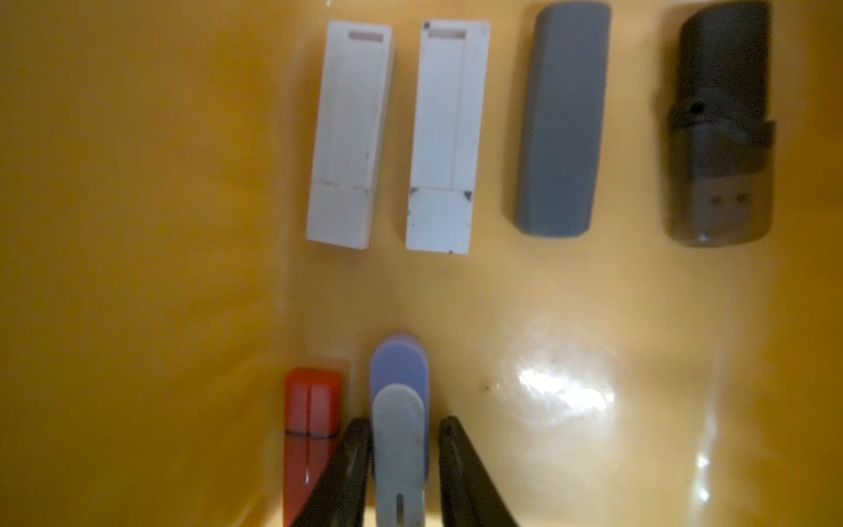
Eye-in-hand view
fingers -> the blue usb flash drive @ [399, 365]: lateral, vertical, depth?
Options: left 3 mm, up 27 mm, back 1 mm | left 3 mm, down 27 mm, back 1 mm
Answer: left 3 mm, up 27 mm, back 1 mm
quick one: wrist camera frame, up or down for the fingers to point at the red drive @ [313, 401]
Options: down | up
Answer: up
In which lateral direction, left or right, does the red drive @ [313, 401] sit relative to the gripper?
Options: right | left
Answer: left
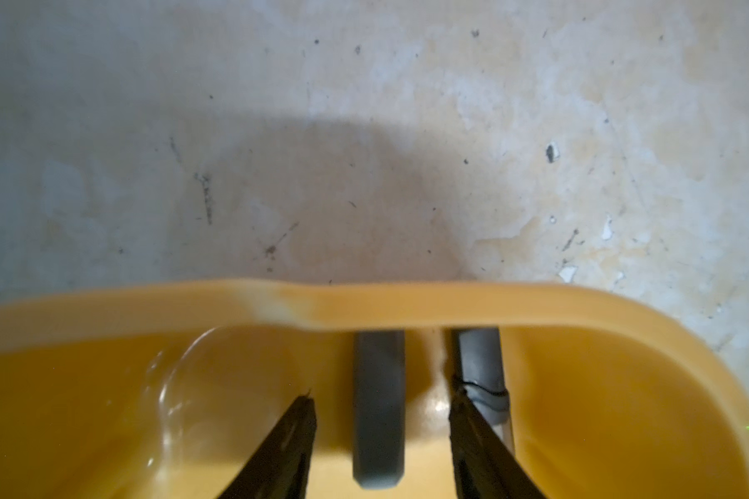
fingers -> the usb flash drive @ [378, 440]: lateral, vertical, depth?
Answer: Left 3 mm, down 13 mm, back 3 mm.
